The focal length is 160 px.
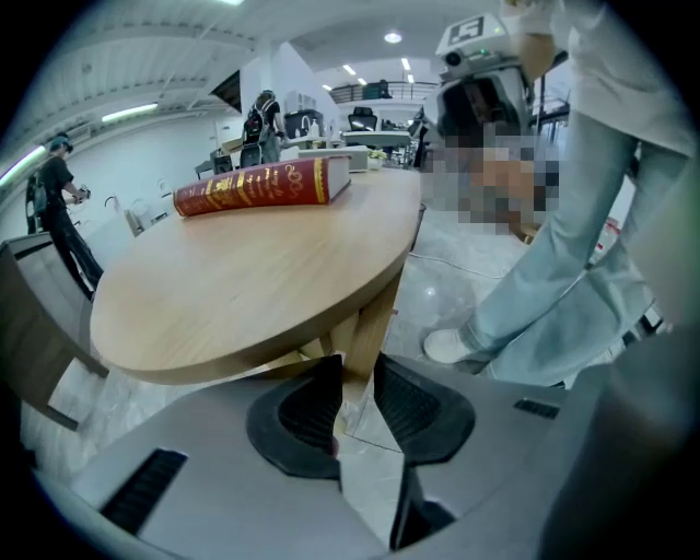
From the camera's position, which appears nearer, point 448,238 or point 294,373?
point 294,373

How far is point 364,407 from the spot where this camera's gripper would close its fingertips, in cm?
39.5

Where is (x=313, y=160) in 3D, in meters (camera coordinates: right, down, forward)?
(-0.040, -0.116, 0.140)

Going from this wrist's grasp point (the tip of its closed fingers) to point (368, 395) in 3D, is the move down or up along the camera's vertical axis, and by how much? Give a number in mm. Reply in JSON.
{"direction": "down", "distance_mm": 274}

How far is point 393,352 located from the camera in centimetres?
49.7

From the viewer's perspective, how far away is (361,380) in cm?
8.7

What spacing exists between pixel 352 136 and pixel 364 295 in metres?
2.048

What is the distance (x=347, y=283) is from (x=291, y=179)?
0.142m

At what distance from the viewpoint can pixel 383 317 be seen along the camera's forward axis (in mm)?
99

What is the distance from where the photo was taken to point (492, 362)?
35.3 cm

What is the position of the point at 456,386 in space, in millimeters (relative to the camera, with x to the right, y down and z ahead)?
(41, 44, 53)

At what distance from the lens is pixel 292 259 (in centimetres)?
8.7

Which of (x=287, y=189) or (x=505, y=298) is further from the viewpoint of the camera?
(x=505, y=298)

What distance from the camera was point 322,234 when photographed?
111 mm

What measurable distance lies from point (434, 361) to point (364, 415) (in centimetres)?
27.1

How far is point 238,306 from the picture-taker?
0.199ft

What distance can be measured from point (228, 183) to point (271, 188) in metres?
0.063

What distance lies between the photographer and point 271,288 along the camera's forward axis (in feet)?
0.230

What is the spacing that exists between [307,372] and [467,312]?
2.386 feet

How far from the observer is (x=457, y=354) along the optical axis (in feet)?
1.444

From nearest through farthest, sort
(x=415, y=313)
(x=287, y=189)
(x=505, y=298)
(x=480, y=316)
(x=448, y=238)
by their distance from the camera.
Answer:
1. (x=287, y=189)
2. (x=505, y=298)
3. (x=480, y=316)
4. (x=415, y=313)
5. (x=448, y=238)

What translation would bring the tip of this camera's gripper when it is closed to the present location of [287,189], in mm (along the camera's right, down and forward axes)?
(-79, -146, 46)

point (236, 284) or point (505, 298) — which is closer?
point (236, 284)

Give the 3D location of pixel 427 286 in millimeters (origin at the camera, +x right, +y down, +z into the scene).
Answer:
(339, 42, 731)

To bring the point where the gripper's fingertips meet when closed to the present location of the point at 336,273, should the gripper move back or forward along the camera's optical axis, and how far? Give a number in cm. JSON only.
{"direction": "back", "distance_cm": 3.2}

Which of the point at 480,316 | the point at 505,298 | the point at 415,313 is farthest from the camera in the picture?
the point at 415,313

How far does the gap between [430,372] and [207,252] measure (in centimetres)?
16.1
